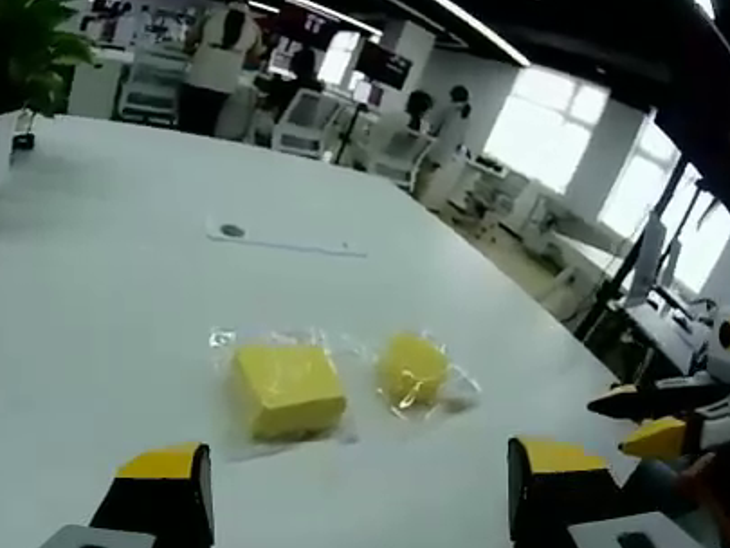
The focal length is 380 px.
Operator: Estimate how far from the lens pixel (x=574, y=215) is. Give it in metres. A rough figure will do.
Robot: Around 4.4 m.
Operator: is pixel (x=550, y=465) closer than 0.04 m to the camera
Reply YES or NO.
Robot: NO
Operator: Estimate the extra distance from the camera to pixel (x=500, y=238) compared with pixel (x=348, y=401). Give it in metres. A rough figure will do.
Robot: About 4.5 m.
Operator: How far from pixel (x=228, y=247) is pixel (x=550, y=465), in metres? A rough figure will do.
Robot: Just about 0.5 m.
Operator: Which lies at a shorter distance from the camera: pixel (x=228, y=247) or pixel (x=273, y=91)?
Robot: Pixel (x=228, y=247), by the look of it.
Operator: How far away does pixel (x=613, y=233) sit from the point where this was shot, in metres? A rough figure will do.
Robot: Roughly 4.1 m from the viewpoint.
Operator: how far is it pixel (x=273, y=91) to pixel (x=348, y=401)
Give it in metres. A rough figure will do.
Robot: Approximately 3.2 m.
